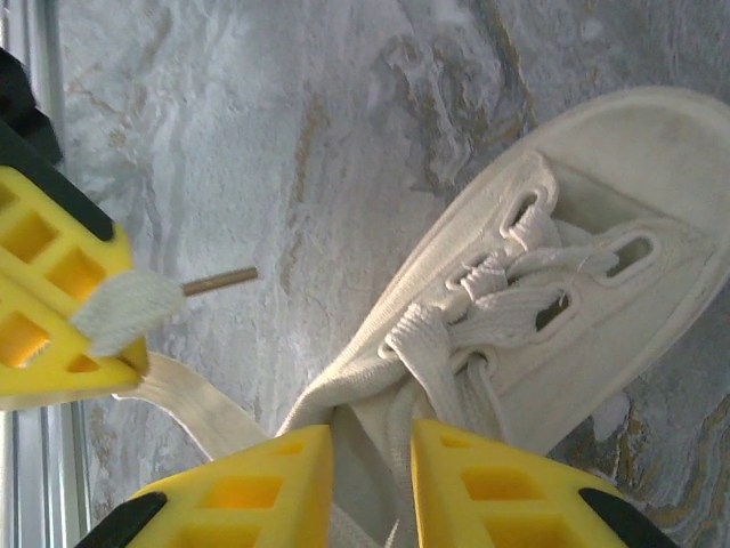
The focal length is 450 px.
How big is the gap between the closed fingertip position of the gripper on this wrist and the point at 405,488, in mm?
37

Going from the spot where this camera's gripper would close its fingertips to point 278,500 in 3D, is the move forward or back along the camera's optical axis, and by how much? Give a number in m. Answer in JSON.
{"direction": "back", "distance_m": 0.031}

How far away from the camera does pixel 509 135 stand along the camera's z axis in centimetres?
22.1

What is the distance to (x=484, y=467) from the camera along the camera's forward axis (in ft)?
0.23

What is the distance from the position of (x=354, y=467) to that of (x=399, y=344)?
50 mm

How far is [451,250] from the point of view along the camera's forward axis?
16.7cm

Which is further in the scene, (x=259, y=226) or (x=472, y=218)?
(x=259, y=226)

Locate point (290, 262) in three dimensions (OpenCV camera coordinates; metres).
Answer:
(-0.044, -0.007, 0.255)

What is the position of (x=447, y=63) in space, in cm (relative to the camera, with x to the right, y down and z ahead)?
(4.5, -11.7, 24.5)

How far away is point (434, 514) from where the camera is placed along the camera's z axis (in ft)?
0.22

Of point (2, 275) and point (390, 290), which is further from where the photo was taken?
point (390, 290)

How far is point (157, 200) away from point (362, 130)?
15.6 centimetres

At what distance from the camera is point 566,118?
6.64 inches

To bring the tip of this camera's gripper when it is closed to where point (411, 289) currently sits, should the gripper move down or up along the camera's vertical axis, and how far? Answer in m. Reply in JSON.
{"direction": "up", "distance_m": 0.030}

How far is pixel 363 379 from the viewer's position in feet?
0.41

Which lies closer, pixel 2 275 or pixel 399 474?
pixel 2 275

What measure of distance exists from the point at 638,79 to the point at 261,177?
0.679 ft

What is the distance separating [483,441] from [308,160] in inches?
8.60

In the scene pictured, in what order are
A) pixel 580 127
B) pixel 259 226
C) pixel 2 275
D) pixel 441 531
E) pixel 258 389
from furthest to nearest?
pixel 259 226, pixel 258 389, pixel 580 127, pixel 2 275, pixel 441 531

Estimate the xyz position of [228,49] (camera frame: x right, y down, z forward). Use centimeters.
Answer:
(-10.0, -16.2, 31.9)

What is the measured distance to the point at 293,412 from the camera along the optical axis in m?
0.15

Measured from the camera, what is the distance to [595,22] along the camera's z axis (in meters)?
0.22

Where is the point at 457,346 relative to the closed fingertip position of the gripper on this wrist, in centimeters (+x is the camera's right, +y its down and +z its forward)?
(2.5, -1.5, 3.3)

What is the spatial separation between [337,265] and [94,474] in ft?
0.67

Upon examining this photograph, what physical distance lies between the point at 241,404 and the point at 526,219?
179 millimetres

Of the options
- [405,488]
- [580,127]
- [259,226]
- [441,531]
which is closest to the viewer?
[441,531]

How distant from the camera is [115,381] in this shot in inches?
4.28
